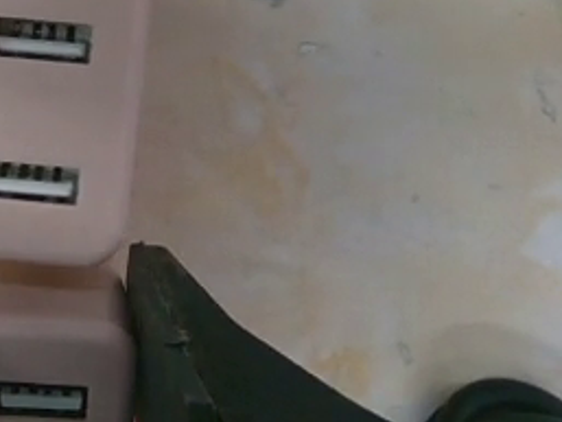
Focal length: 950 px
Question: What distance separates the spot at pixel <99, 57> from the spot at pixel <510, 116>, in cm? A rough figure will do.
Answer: 12

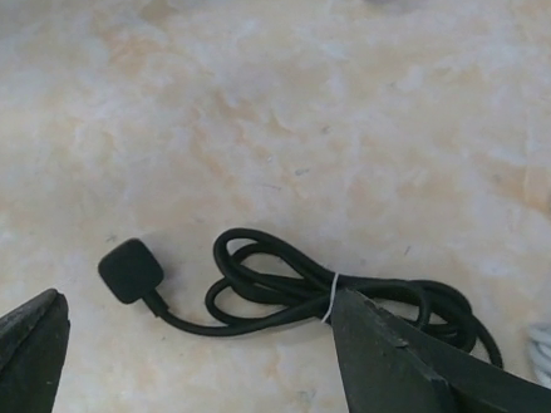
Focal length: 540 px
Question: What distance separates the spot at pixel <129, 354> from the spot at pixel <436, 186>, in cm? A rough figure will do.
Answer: 24

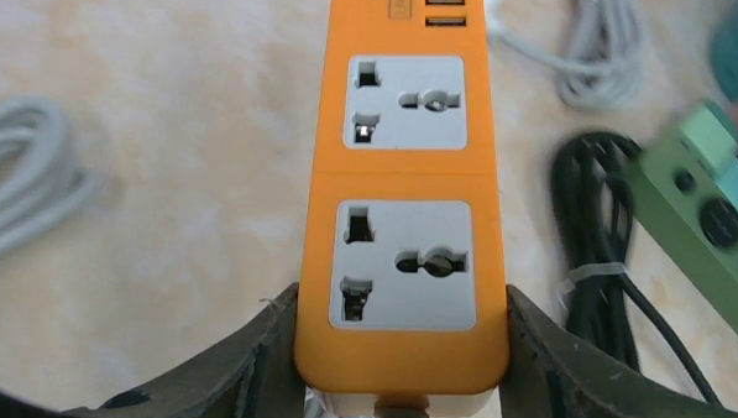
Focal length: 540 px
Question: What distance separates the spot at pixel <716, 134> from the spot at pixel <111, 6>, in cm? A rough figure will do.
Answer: 38

